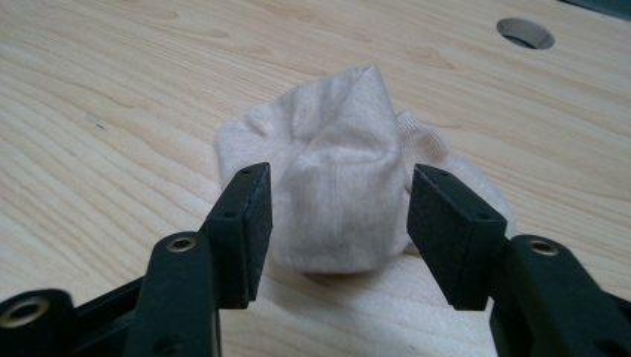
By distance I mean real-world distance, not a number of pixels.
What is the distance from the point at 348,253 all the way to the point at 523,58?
242 mm

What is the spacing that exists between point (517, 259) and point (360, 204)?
0.061m

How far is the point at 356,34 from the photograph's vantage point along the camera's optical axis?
0.851 feet

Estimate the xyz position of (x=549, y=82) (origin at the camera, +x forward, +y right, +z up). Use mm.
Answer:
(245, 179, 73)

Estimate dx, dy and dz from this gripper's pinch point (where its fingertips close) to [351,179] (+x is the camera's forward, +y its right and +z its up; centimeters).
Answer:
(1.1, 0.5, 0.6)

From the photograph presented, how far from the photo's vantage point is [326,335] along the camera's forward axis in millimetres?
131

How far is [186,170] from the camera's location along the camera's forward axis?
17.3cm

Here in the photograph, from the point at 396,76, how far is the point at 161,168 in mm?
168

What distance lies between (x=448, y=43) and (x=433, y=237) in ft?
0.752

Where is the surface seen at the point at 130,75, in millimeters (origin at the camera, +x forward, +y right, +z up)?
(212, -122, 68)

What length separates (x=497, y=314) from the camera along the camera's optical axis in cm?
7.0

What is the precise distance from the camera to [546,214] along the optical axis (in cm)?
17.5

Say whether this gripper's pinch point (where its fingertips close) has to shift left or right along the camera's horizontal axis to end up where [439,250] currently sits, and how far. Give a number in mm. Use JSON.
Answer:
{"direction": "right", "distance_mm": 24}

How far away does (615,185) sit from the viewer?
19.1cm

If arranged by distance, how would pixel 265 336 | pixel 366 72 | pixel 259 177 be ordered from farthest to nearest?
pixel 366 72 > pixel 265 336 > pixel 259 177

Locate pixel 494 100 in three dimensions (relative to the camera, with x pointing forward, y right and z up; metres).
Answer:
(0.228, 0.127, 0.055)

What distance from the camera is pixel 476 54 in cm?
25.9

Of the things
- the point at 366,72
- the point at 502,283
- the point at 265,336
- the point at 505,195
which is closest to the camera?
the point at 502,283

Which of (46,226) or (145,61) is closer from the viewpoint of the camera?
(46,226)

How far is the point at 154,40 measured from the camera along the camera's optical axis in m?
0.235

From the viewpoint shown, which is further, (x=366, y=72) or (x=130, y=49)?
(x=130, y=49)

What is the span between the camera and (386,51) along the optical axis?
0.250 m

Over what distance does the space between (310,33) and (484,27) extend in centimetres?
15.7

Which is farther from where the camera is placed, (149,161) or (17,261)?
(149,161)

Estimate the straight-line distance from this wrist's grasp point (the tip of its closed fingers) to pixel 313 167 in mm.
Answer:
22

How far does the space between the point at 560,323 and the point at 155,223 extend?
155mm

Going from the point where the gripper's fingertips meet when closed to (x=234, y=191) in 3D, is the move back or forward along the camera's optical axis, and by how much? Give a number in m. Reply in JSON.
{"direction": "back", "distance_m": 0.027}
